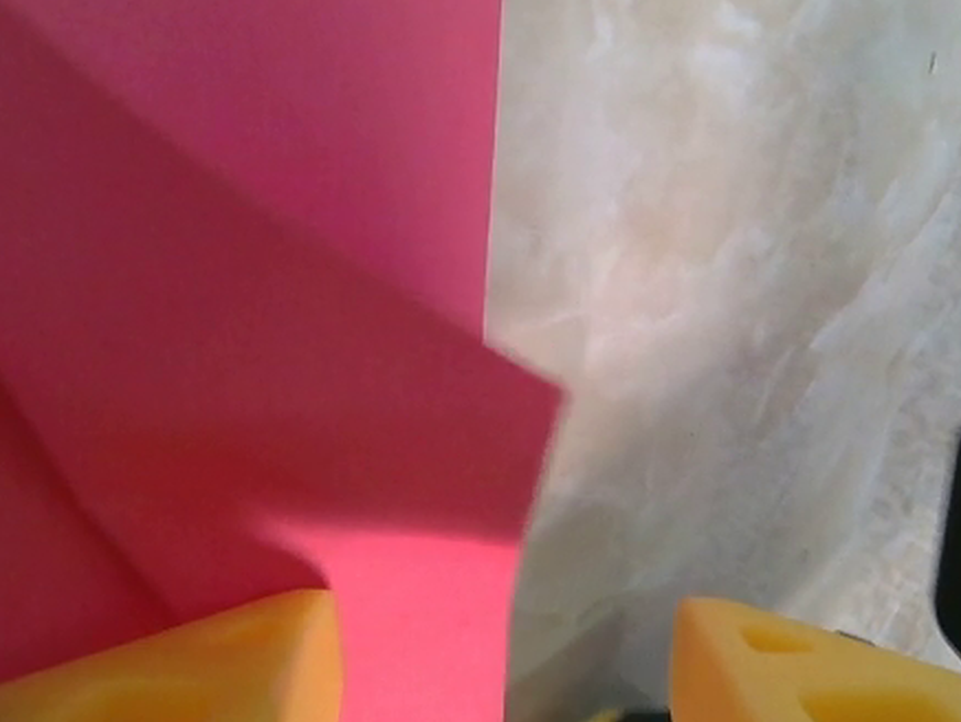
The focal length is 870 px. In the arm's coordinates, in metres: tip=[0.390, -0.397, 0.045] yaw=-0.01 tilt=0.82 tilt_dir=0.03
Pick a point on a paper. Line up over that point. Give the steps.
Paper: pixel (210, 115)
Spot straight below the gripper: (426, 579)
Error right in the picture ≈ -0.014 m
Error up in the picture ≈ 0.055 m
Picture right, in the arm's axes = (cos(yaw), sin(yaw)) = (cos(-0.01), sin(-0.01)) = (1.000, -0.010)
Picture up, in the arm's axes = (-sin(yaw), cos(yaw)) = (0.010, 1.000)
Move = error right · picture right + error up · picture up = -0.014 · (1.000, -0.010) + 0.055 · (0.010, 1.000) = (-0.013, 0.055) m
New position = tip + move = (0.390, -0.397) + (-0.013, 0.055) = (0.377, -0.342) m
Distance to move = √((-0.013)² + 0.055²) = 0.057 m
Lined up already (within 0.02 m)? 0.057 ≥ 0.02, so no
